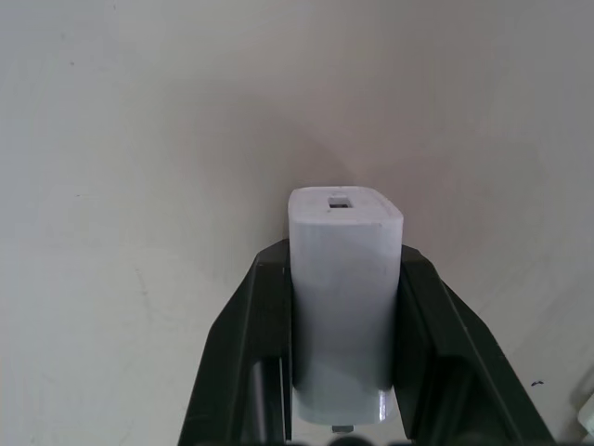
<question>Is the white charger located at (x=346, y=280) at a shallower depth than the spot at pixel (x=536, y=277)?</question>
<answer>Yes</answer>
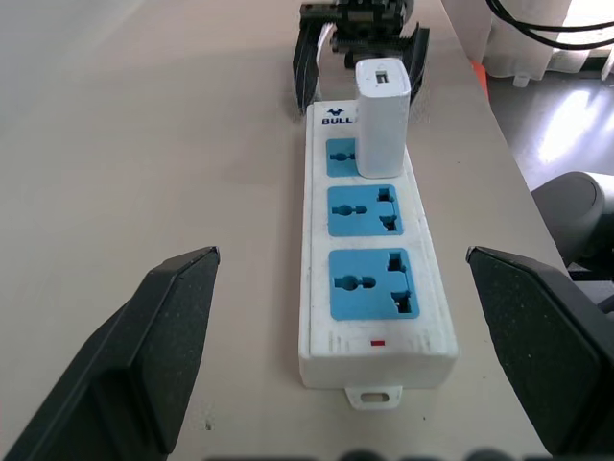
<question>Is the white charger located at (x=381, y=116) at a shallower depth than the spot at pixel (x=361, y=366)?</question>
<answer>No</answer>
